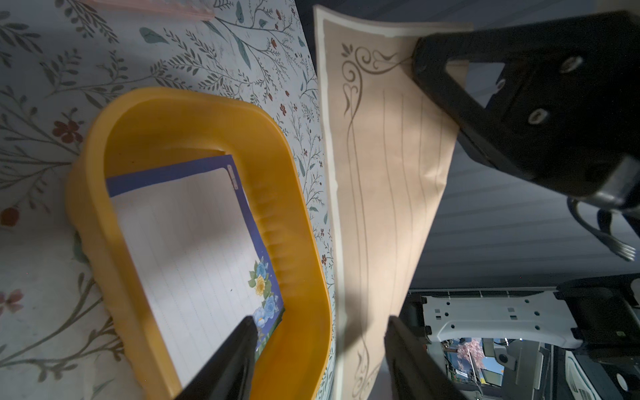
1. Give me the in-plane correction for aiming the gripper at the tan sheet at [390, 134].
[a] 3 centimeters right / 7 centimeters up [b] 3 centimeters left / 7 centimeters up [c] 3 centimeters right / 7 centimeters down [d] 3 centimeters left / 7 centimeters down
a
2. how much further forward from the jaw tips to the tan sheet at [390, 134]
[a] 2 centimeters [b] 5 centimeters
b
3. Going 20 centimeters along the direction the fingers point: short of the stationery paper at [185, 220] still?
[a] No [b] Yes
a
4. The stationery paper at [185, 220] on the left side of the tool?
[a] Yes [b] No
a
